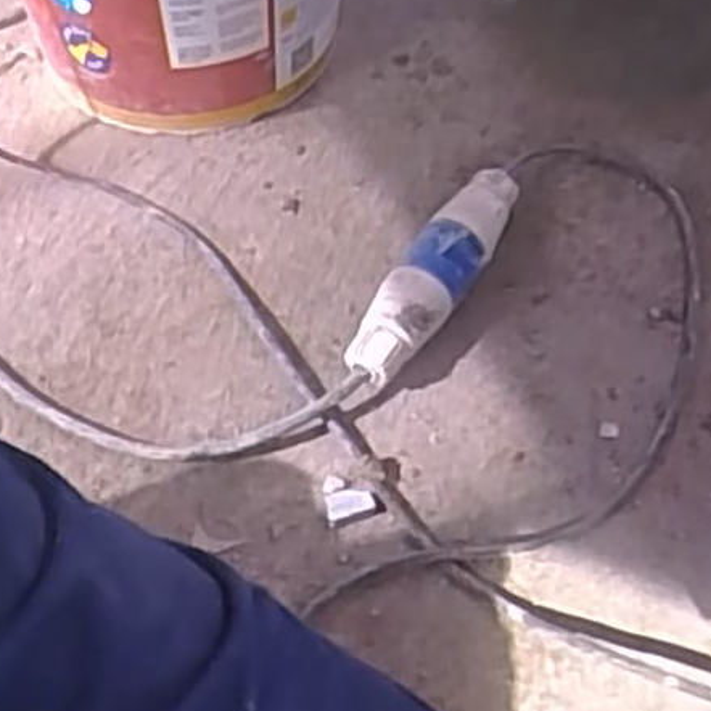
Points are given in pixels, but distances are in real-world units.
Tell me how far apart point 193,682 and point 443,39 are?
0.79m

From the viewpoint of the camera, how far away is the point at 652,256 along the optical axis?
815mm

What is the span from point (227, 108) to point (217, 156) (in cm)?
3.8

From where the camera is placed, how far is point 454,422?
74.3 cm

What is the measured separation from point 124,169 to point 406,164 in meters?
0.22

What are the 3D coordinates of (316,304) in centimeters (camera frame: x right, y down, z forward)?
(-2.8, -3.6, 79.7)

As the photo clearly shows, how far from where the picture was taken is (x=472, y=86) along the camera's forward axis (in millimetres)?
929

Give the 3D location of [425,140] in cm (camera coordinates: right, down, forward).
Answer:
(5.5, -17.0, 89.0)

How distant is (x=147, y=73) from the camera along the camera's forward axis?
83.1cm

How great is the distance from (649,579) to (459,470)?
0.425 ft

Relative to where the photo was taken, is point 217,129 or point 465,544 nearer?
point 465,544

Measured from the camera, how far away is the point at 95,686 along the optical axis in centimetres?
25.4

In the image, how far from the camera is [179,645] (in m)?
0.26

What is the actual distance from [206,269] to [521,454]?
0.26 m

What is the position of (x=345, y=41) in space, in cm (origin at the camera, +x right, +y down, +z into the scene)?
(-0.9, -26.9, 95.6)

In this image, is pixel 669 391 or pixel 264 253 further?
pixel 264 253

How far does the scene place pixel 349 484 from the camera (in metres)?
0.71

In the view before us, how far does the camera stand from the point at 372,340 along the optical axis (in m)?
0.72

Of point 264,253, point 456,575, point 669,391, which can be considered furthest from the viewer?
point 264,253

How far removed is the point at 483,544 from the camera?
687mm

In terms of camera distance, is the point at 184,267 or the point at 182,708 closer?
the point at 182,708

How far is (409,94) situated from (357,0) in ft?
0.45

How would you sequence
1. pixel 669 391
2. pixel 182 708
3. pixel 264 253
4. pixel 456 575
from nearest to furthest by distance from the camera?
pixel 182 708 < pixel 456 575 < pixel 669 391 < pixel 264 253
